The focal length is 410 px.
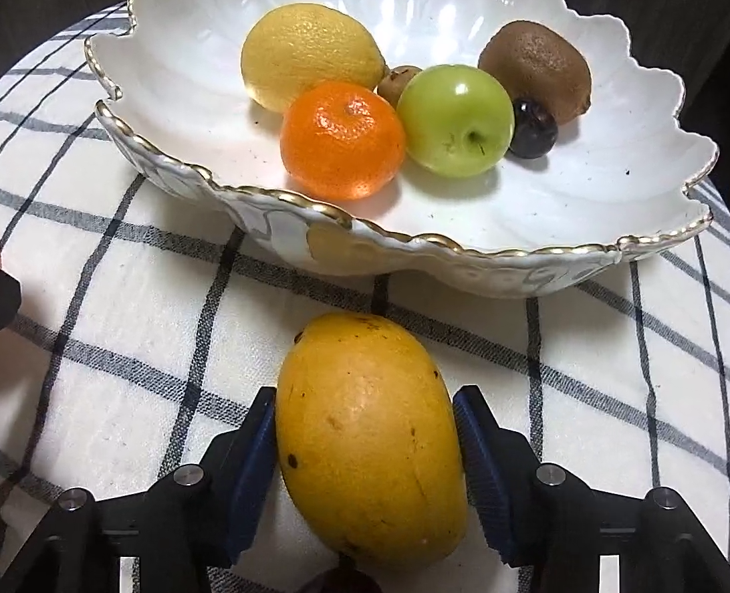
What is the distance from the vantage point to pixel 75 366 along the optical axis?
119mm

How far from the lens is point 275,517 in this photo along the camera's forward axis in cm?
10.8

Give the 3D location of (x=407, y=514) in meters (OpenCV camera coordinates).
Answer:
(0.010, 0.052, 0.088)

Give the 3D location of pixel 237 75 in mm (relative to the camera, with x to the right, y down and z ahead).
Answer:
(-68, -117, 189)

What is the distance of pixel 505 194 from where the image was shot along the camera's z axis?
0.171 meters

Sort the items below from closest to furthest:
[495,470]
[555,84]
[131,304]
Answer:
[495,470]
[131,304]
[555,84]

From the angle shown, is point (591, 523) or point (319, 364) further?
point (319, 364)

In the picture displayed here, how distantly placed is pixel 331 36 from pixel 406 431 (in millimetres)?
142

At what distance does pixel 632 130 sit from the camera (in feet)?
0.552

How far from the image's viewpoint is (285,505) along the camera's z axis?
11.0 cm

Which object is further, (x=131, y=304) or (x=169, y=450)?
(x=131, y=304)

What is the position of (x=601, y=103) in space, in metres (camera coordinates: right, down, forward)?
(0.133, -0.108, 0.186)

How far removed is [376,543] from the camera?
87 millimetres

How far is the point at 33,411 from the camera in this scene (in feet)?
0.352

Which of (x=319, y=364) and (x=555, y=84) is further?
(x=555, y=84)

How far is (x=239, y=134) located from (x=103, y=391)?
121 mm

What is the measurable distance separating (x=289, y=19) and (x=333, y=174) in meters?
0.072

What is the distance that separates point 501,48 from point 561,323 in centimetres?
13.7

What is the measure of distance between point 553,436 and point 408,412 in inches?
2.68

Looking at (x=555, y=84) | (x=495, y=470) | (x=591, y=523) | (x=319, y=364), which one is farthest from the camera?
(x=555, y=84)

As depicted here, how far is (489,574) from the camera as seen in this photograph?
103 millimetres

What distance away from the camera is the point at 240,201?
83mm

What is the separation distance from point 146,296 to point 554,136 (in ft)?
0.614
